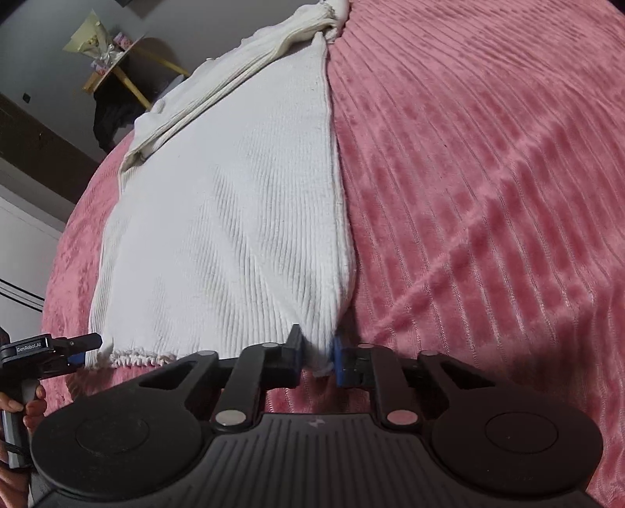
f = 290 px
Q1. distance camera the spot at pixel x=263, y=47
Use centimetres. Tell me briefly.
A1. 32.6 cm, roughly.

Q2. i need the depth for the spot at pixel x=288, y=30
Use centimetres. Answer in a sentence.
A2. I'd say 30.8 cm.

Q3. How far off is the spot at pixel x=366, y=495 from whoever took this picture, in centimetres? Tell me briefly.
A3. 3.7 cm from the camera.

